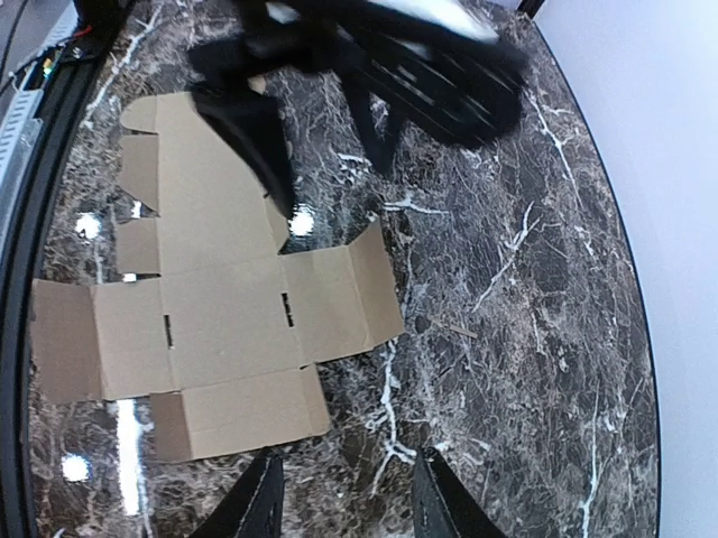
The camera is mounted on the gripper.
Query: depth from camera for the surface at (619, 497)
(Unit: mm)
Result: About 324 mm
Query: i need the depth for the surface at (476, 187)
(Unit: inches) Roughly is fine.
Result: About 16 in
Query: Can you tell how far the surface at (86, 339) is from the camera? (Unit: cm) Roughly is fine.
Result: About 28 cm
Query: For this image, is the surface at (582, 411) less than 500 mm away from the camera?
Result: Yes
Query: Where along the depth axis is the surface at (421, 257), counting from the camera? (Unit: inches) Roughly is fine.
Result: About 15 in
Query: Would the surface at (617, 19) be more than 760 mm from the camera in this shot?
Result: No
